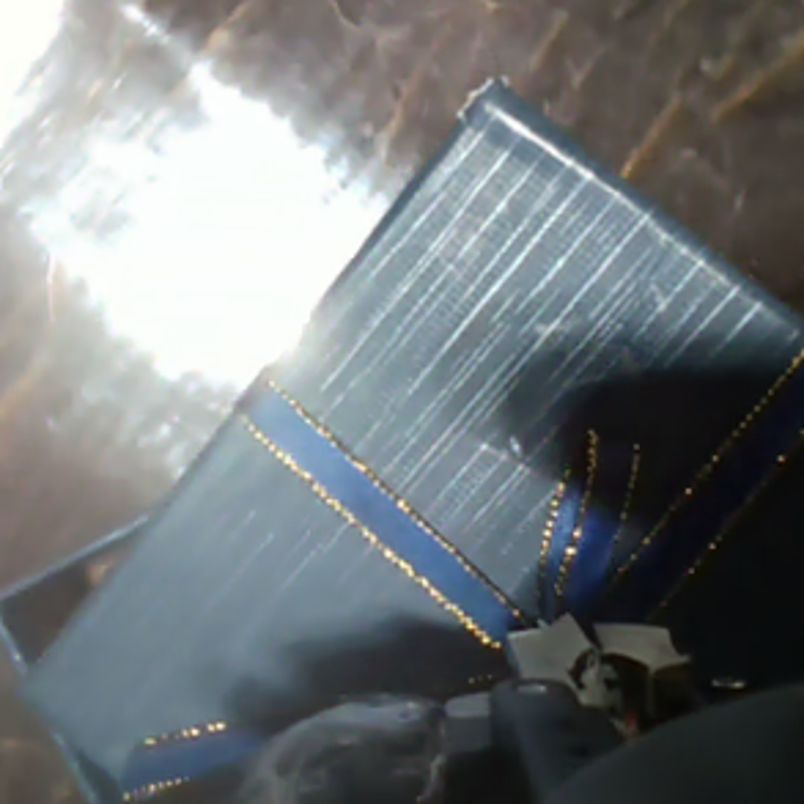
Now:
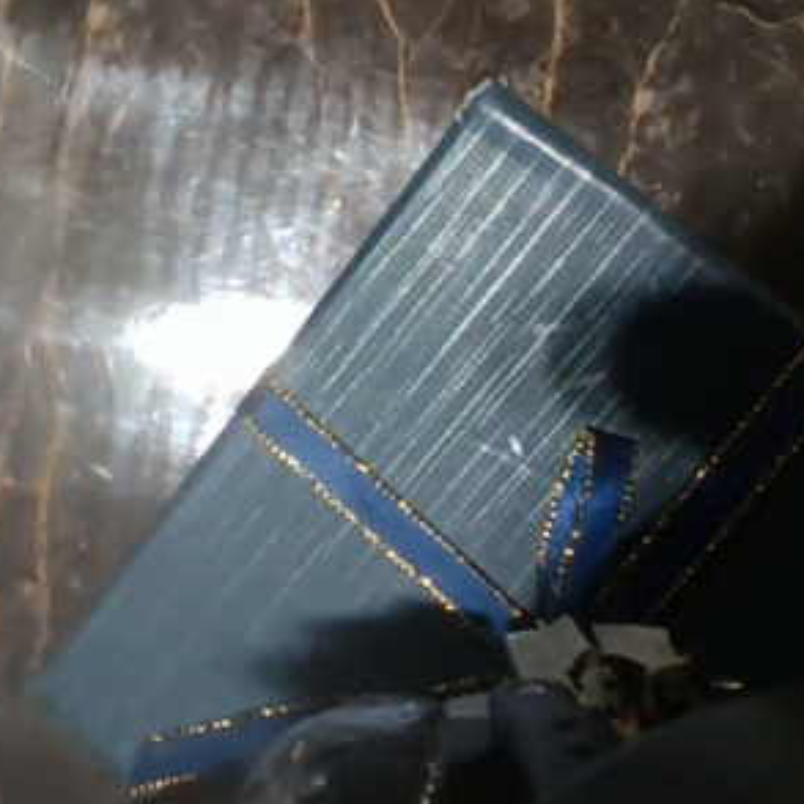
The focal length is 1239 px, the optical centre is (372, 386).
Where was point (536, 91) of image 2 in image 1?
hidden
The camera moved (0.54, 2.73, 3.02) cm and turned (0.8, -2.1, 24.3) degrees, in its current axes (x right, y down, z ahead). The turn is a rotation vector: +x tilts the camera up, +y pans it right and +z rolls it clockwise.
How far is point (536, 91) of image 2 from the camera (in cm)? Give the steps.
In image 1: hidden, so can't triangulate
Estimated depth ≈ 33.1 cm
